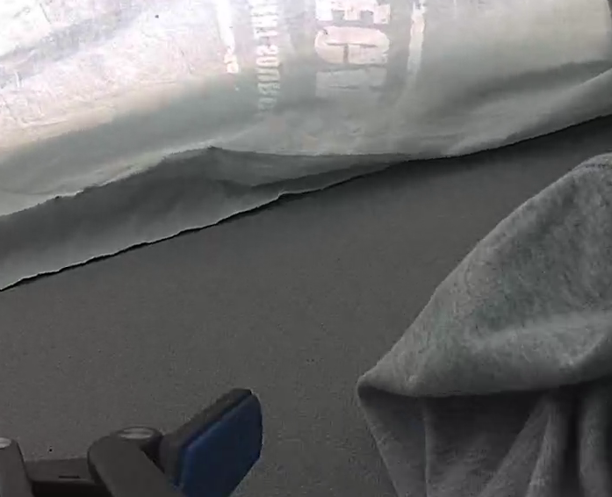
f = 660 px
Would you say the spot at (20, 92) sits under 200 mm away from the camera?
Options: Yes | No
No
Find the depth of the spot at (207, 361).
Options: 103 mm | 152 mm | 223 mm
223 mm
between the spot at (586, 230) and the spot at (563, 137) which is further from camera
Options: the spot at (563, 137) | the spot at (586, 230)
the spot at (563, 137)
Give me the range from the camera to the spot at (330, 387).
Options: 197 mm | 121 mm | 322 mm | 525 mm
197 mm
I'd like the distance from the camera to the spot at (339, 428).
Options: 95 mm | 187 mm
187 mm
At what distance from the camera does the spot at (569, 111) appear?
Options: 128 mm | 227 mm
227 mm
